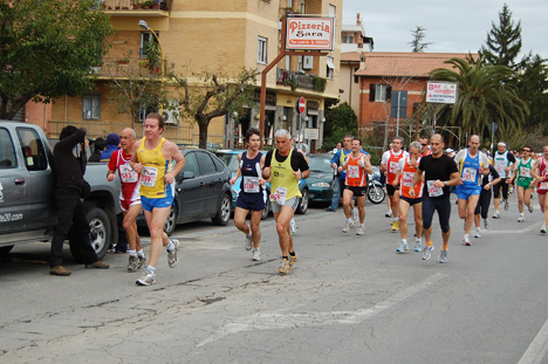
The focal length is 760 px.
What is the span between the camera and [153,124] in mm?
9425

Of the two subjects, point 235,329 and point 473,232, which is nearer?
point 235,329

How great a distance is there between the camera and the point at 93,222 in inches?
425

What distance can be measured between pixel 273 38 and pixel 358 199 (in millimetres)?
24681

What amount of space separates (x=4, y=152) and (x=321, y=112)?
38.5 metres

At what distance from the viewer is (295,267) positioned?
11011 millimetres

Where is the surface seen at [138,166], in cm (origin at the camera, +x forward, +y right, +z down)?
(944, -166, -19)

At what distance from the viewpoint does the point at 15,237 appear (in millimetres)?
9574

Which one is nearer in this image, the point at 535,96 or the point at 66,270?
the point at 66,270

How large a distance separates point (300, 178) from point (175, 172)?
2058 mm

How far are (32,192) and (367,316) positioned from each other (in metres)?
4.70

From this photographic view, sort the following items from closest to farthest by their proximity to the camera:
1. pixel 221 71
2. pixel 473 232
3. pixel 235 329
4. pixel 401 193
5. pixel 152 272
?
pixel 235 329 → pixel 152 272 → pixel 401 193 → pixel 473 232 → pixel 221 71

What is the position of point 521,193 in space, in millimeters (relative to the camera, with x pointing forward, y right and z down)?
(20095, 6583, 310)

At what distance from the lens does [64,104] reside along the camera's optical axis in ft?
134

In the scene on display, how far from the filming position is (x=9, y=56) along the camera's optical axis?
1849cm

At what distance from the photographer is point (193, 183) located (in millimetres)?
14912

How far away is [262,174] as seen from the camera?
1073 centimetres

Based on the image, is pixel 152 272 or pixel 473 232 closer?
pixel 152 272

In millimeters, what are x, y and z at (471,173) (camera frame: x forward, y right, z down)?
(14633, 3811, -159)

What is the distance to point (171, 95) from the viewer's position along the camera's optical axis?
123 feet

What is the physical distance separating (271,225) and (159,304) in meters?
9.25

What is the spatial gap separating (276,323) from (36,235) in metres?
4.14

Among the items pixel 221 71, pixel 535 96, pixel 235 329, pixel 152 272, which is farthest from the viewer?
pixel 535 96
